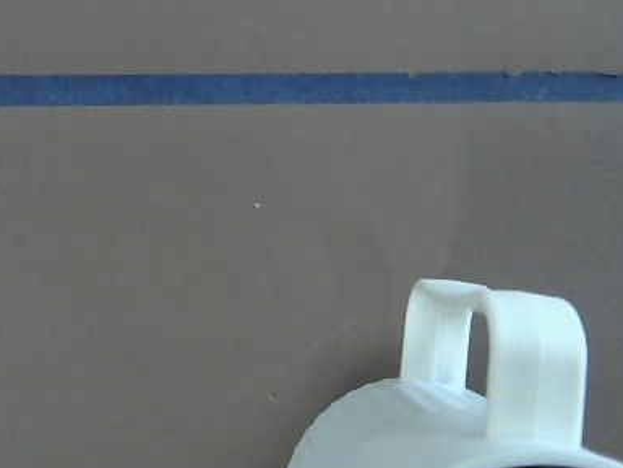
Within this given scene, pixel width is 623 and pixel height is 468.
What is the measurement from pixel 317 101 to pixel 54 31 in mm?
86

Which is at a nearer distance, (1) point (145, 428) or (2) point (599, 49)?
(1) point (145, 428)

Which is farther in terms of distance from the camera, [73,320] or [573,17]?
[573,17]

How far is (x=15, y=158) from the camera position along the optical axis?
231 mm

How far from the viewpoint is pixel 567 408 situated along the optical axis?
16.9 centimetres

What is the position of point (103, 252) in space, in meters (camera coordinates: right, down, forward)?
(-0.065, 0.006, 0.233)

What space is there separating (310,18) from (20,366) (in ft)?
0.469

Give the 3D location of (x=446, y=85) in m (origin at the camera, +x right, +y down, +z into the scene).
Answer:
(0.043, -0.048, 0.246)

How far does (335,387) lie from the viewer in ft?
0.786

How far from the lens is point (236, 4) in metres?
0.240

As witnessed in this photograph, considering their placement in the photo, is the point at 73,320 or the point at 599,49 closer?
the point at 73,320

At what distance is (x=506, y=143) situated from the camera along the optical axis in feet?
0.814

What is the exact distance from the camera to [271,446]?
0.776 ft

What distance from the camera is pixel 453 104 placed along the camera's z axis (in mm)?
247

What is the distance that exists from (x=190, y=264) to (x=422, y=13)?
0.110 metres

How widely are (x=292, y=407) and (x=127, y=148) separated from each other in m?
0.097

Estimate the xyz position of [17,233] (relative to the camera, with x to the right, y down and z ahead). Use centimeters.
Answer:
(-9.2, 0.0, 23.0)

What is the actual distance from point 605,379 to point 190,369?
132 mm

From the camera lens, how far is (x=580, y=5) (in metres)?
0.252

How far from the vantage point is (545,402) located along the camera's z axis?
0.548 ft

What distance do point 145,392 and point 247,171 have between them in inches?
3.00
